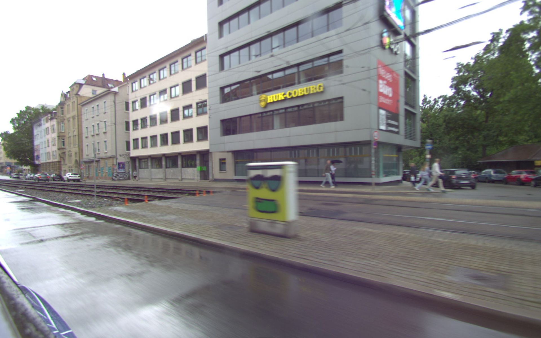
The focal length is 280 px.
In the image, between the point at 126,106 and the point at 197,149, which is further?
the point at 126,106

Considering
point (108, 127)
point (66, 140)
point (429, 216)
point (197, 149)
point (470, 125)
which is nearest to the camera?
point (429, 216)

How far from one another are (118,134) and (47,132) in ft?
143

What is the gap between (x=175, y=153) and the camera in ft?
123

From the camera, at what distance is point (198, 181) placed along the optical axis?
3261 centimetres

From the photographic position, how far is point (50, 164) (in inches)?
2967

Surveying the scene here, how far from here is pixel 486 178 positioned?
31794 mm

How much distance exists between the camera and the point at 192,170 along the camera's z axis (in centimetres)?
3494

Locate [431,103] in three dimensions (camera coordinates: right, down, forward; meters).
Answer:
(35.04, -13.33, 59.71)

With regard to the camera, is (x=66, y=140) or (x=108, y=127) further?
(x=66, y=140)

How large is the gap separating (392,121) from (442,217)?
15249 mm

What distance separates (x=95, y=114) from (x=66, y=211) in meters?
49.9

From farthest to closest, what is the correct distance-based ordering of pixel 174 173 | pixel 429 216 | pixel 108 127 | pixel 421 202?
pixel 108 127 → pixel 174 173 → pixel 421 202 → pixel 429 216

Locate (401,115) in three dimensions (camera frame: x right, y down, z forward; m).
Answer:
(10.50, -3.97, 21.91)

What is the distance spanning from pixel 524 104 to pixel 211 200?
3547 centimetres

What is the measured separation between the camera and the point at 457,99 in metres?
44.4

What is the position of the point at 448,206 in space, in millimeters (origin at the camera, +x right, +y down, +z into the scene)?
(5699, 1180, 8797)

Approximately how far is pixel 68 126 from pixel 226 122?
52.7 metres

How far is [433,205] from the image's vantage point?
29.7ft

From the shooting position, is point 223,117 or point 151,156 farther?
point 151,156

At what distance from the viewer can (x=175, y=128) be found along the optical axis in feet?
123

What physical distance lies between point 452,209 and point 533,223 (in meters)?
2.30

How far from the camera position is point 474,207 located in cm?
873
